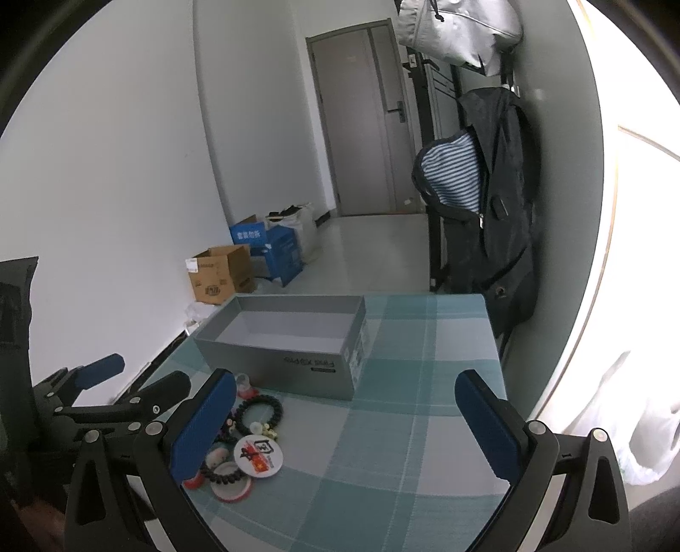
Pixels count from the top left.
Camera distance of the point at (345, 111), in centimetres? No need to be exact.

200 cm

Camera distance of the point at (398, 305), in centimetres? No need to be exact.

37 cm

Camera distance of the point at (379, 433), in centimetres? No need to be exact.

20 cm

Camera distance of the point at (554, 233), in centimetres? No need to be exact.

29 cm

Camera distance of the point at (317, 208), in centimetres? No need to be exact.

235 cm

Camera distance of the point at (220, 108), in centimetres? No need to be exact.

110 cm

